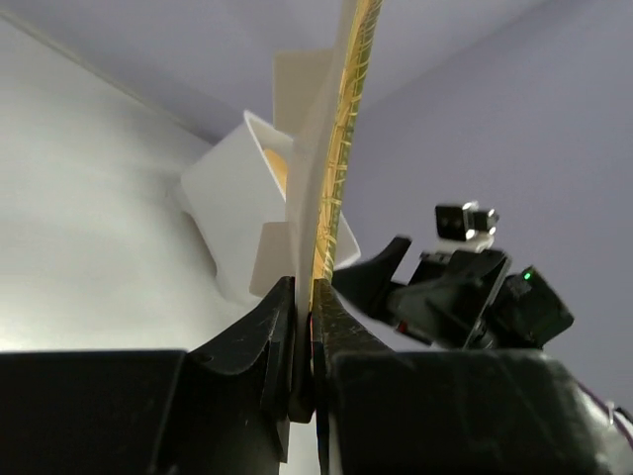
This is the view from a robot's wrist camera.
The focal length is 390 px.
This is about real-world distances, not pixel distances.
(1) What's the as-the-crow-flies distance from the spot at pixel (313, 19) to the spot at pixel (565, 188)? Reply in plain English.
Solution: The vector from the spot at pixel (313, 19) to the spot at pixel (565, 188) has a length of 61.1 cm.
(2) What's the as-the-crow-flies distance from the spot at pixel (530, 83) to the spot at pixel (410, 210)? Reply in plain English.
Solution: The vector from the spot at pixel (530, 83) to the spot at pixel (410, 210) has a length of 38.0 cm.
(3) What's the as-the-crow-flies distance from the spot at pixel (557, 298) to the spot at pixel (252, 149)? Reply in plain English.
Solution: The vector from the spot at pixel (557, 298) to the spot at pixel (252, 149) has a length of 40.6 cm.
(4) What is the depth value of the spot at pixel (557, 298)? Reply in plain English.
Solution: The range from the camera to the spot at pixel (557, 298) is 38.5 cm.
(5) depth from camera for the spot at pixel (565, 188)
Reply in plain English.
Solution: The spot at pixel (565, 188) appears at a camera distance of 80.5 cm.
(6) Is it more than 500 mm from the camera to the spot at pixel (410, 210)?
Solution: Yes.
